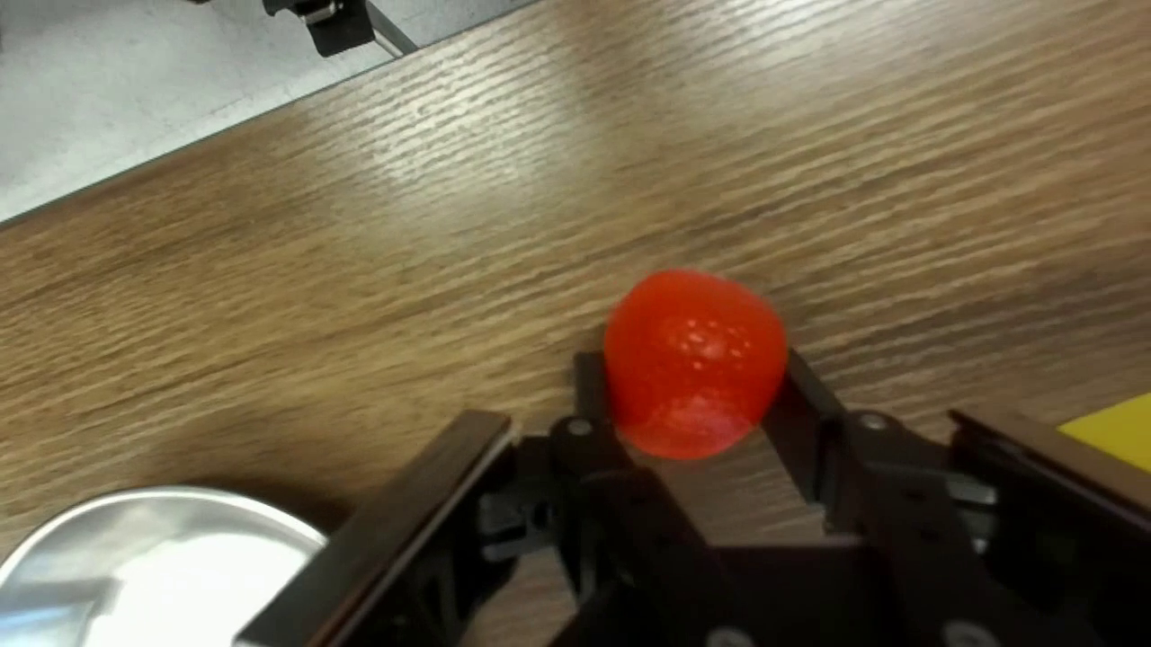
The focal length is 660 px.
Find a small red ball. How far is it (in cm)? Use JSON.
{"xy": [695, 364], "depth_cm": 14.4}
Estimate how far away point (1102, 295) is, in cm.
16.8
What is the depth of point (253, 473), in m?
0.199
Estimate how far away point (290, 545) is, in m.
0.196
